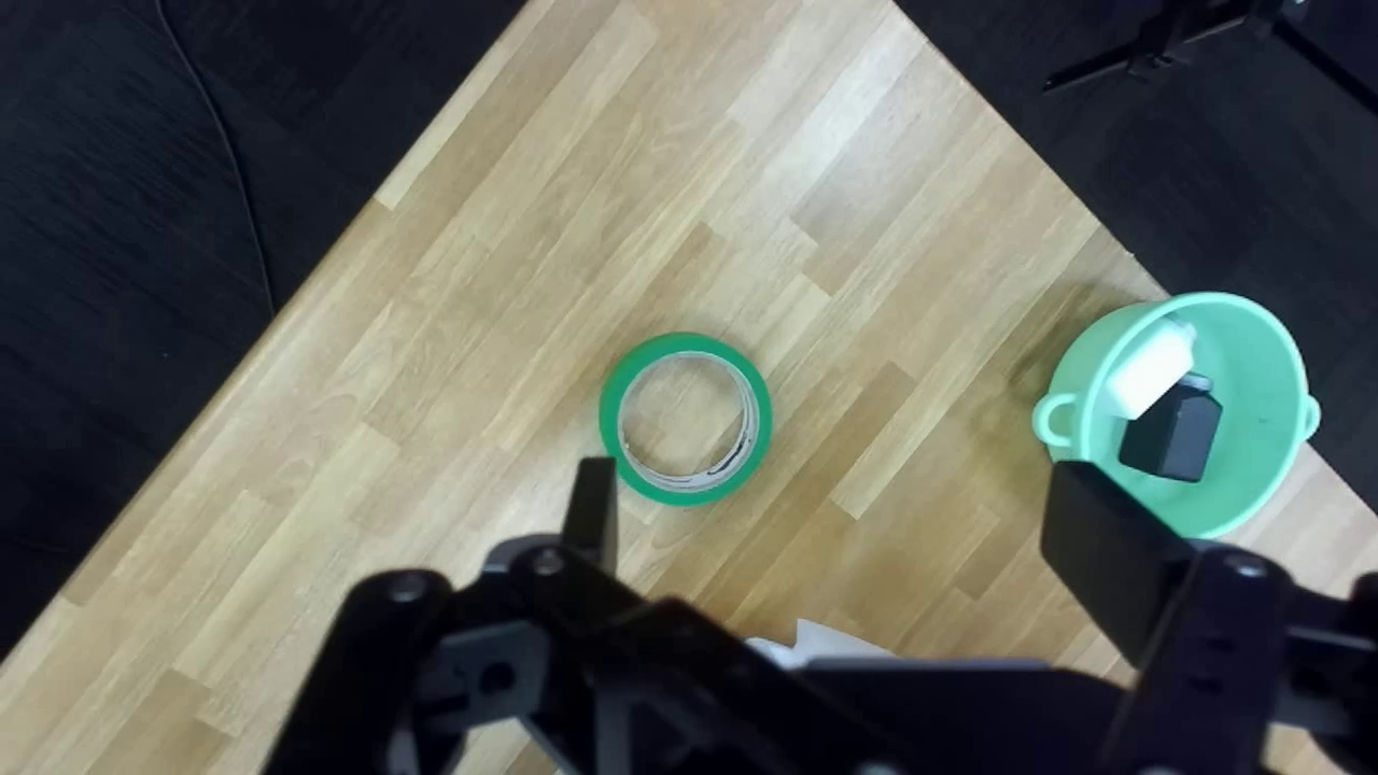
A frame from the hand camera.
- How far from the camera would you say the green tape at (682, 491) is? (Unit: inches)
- 18.0 inches
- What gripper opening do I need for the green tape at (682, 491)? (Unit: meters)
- 0.099 meters
